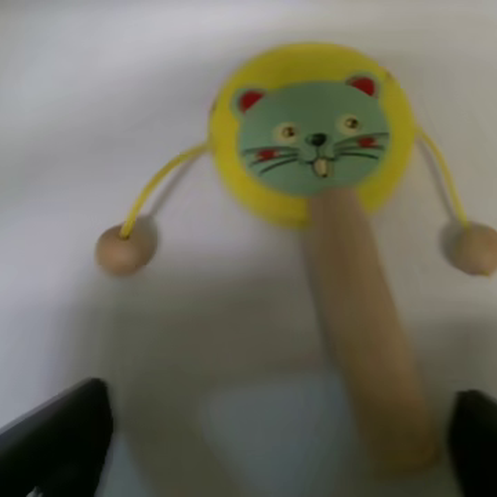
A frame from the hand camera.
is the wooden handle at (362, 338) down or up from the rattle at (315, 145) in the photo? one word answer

Down

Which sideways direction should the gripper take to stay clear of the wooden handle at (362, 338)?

Left

